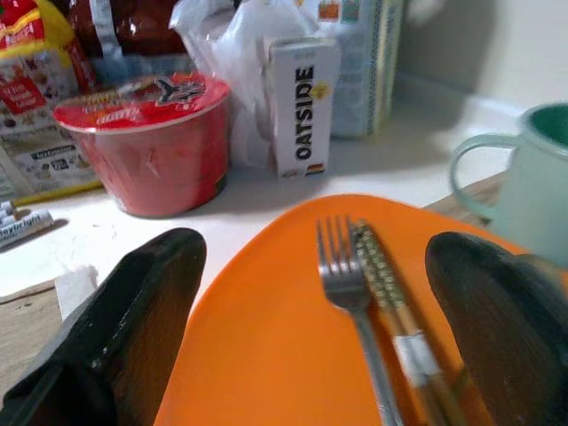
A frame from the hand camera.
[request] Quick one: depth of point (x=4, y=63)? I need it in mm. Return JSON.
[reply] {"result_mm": 261}
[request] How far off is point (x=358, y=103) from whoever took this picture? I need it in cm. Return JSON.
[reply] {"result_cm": 34.3}
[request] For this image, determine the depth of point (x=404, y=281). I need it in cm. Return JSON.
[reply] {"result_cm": 21.0}
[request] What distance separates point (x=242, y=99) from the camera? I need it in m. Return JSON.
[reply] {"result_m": 0.273}
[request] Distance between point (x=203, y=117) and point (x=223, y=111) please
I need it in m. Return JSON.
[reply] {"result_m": 0.021}
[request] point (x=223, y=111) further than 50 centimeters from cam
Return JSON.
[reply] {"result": false}
